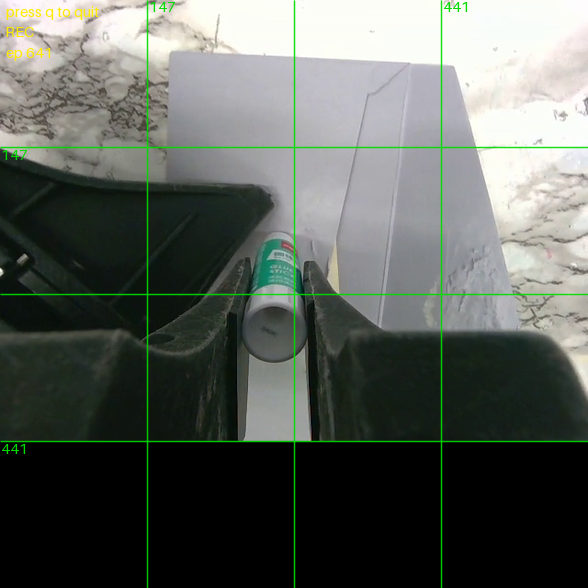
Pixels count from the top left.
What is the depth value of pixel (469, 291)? 0.172 m.
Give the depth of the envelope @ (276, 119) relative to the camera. 0.168 m.
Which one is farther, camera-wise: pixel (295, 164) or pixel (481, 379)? Pixel (295, 164).
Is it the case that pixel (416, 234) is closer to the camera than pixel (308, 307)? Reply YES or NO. NO.
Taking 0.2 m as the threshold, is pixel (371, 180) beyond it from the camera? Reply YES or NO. NO.
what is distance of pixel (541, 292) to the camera 0.169 m.
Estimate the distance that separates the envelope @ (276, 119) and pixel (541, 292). 0.149 m.
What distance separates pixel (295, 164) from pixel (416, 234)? 0.066 m.
